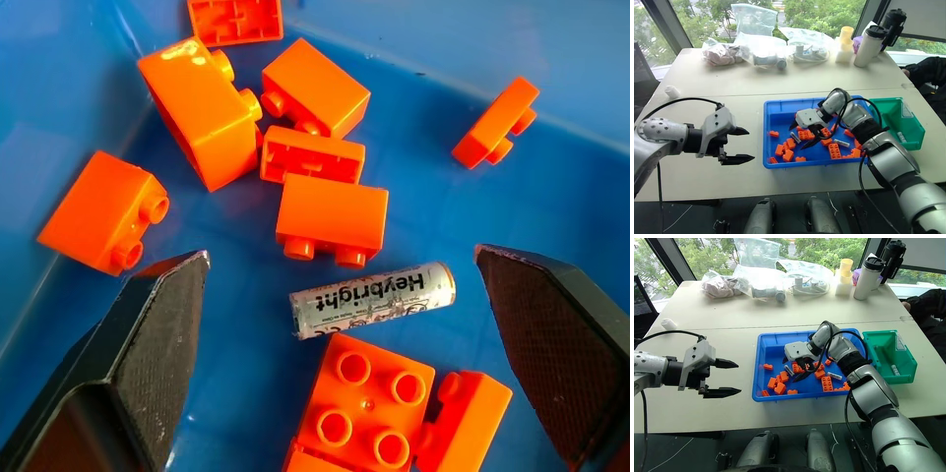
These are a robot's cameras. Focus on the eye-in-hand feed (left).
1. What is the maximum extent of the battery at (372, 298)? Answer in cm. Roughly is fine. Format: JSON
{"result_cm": 5}
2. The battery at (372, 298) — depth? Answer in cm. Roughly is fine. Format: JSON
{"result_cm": 11}
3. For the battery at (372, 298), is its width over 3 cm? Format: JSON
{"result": false}
